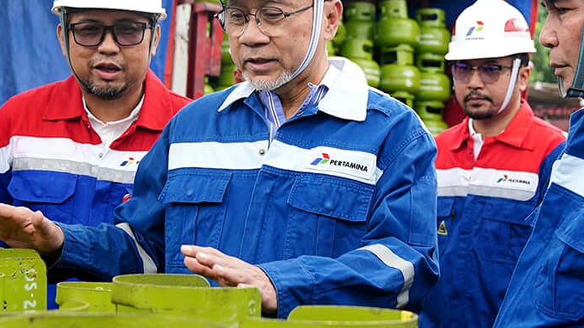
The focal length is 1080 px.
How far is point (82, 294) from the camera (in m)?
1.950
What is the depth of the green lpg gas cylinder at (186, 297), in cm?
180.7
